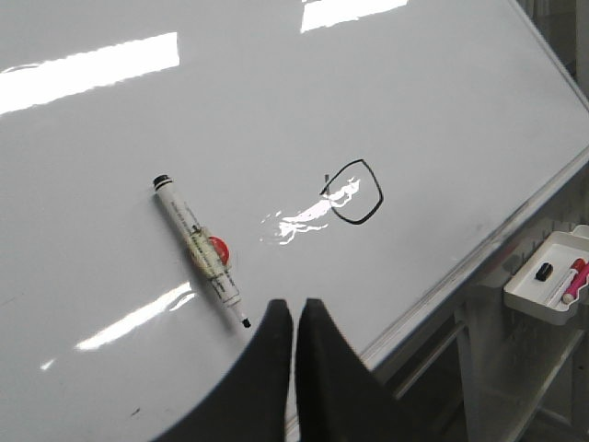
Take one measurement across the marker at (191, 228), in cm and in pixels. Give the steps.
Physical size ≈ 11.5 cm
Opposite edges: (155, 178), (241, 297)
Size in pixels = √((241 - 155)² + (297 - 178)²) = 147 px
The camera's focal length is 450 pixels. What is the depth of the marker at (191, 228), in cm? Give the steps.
Depth = focal length · physical size / size in pixels = 450 · 11.5 / 147 = 35.2 cm
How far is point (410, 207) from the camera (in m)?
0.497
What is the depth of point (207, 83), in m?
0.421
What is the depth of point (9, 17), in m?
0.350
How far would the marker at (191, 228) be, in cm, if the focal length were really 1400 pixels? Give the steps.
Depth = focal length · physical size / size in pixels = 1400 · 11.5 / 147 = 109.5 cm
